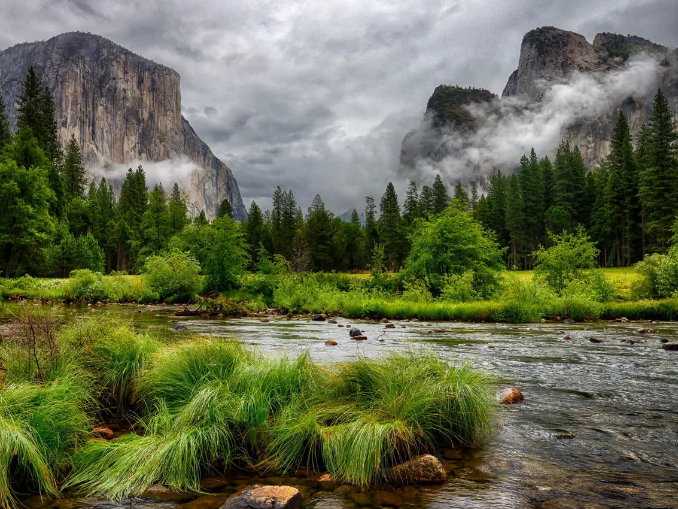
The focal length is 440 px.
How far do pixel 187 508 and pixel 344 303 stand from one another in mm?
23640

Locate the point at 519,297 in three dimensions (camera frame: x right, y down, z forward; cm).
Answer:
(1027, 245, 2556)

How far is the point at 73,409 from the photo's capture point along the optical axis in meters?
5.06

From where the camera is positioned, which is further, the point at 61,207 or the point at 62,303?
the point at 61,207

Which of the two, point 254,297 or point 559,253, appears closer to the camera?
point 559,253

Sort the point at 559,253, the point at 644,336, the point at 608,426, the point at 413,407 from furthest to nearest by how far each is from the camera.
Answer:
the point at 559,253
the point at 644,336
the point at 608,426
the point at 413,407

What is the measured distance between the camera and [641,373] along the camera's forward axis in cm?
1002

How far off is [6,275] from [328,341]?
1684 inches

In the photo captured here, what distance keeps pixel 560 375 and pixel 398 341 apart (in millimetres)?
6004

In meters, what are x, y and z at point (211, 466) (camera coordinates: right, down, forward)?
(-1.39, 2.32, 4.82)

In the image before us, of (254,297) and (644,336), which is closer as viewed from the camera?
(644,336)

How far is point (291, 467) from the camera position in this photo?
16.3ft

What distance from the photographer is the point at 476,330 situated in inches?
760

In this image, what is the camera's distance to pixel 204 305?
2858cm

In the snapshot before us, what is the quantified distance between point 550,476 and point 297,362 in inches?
137

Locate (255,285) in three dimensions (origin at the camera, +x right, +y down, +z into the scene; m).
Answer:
(-7.46, 2.81, 39.36)

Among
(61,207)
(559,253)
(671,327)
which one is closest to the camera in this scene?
(671,327)

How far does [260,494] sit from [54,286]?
139 feet

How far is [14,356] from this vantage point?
6.03 metres

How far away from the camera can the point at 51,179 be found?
2207 inches

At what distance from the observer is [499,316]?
927 inches

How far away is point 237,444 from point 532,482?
3239 millimetres

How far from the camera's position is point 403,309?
25672 millimetres
